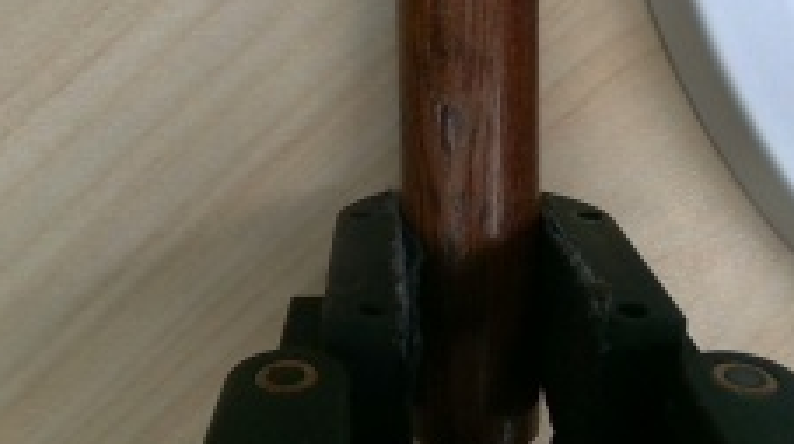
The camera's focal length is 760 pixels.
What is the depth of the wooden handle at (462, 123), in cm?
8.6
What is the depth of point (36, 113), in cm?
10.7
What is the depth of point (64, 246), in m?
0.109
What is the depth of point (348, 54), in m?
0.107
